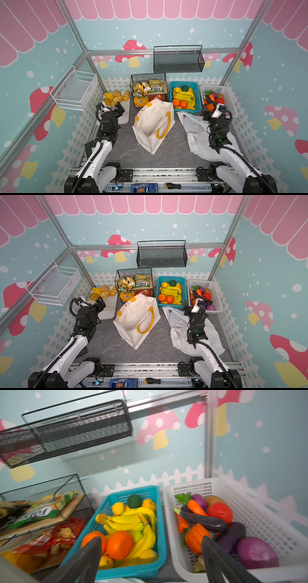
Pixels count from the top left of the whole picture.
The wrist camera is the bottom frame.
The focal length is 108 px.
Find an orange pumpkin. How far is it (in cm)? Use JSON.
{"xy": [195, 537], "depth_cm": 29.3}
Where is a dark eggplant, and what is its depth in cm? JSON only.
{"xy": [203, 522], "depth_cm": 33.3}
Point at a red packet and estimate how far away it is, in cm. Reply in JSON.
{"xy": [49, 538], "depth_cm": 35.1}
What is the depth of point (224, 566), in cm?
6.6
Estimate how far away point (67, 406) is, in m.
0.41
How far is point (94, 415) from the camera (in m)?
0.40
